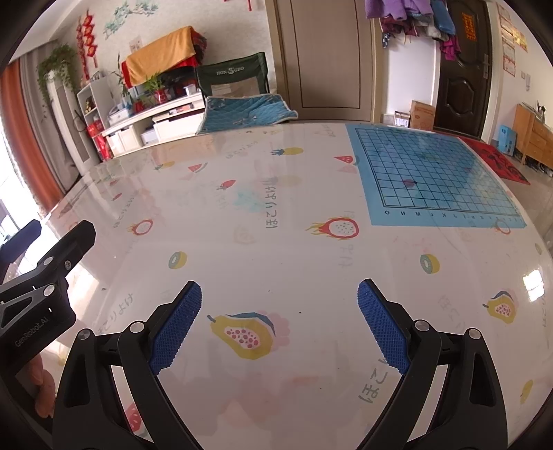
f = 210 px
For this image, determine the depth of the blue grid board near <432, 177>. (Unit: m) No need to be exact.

About 0.29 m

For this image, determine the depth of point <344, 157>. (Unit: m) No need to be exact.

About 0.35 m

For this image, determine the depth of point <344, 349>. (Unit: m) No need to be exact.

About 0.15 m

